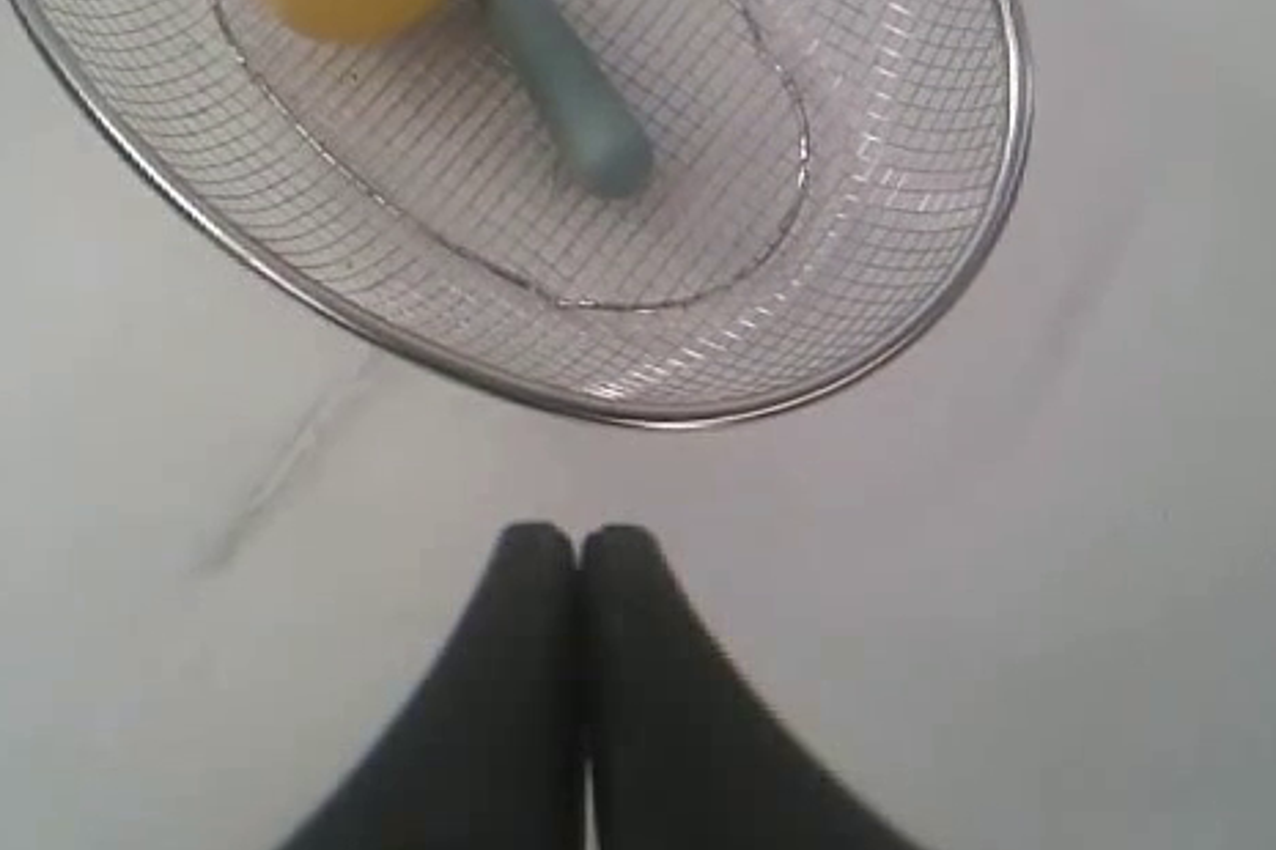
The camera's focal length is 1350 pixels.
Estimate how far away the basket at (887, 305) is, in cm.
34.0
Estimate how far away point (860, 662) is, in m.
0.367
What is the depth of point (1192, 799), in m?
0.356
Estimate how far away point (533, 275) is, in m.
0.391
